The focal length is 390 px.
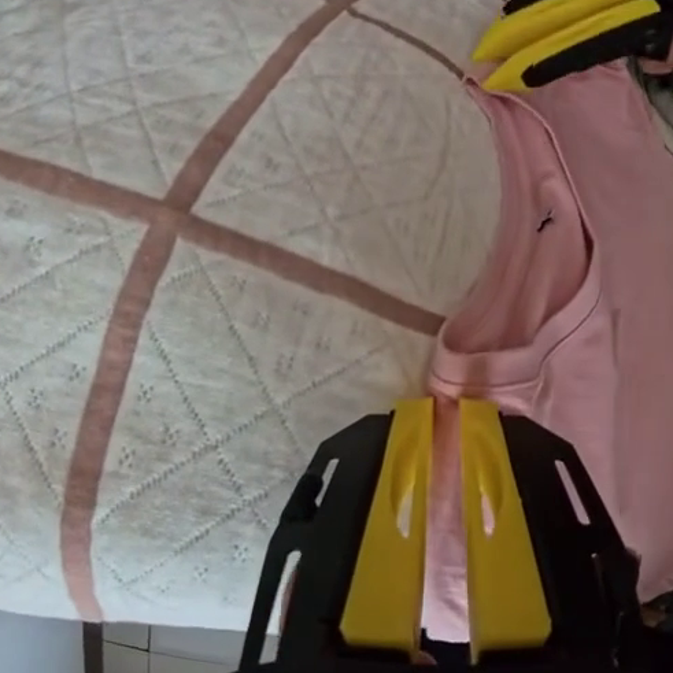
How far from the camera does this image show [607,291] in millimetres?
252

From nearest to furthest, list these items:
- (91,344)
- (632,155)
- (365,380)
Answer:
(91,344) → (365,380) → (632,155)

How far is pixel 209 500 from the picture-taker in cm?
14.8

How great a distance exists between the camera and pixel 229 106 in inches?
7.49

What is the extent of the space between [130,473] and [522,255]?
250 millimetres

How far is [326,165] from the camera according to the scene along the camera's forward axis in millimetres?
205

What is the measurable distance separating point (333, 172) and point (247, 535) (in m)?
0.184

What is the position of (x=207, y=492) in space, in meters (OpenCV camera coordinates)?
(-0.056, 0.061, 0.148)

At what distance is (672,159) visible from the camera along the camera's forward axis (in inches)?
15.34

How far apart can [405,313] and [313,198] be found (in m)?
0.077

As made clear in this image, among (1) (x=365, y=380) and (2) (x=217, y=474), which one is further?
(1) (x=365, y=380)

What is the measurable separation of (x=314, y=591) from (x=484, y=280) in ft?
0.666

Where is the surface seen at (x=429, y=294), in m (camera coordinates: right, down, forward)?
(0.050, -0.024, 0.208)

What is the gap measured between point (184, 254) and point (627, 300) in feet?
1.044

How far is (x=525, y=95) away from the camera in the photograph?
27.0 centimetres

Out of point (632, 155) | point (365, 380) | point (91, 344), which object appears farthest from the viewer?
point (632, 155)

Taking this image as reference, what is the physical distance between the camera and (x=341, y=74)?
0.220 meters

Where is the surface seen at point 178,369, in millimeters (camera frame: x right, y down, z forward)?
(-66, 12, 157)

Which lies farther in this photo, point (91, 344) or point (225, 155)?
point (225, 155)

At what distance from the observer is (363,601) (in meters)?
0.059

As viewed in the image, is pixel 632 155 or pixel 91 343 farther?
pixel 632 155

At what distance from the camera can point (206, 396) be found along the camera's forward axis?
0.517 feet

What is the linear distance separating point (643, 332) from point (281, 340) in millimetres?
296
